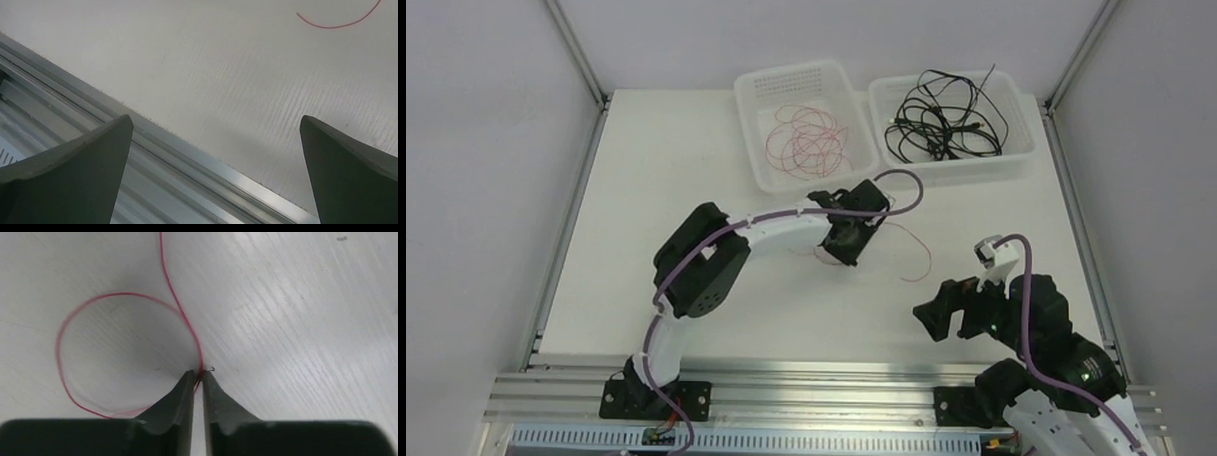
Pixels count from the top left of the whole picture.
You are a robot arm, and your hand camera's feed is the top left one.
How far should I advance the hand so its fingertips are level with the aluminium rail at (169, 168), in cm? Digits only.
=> 5.7
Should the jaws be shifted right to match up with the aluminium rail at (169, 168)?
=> no
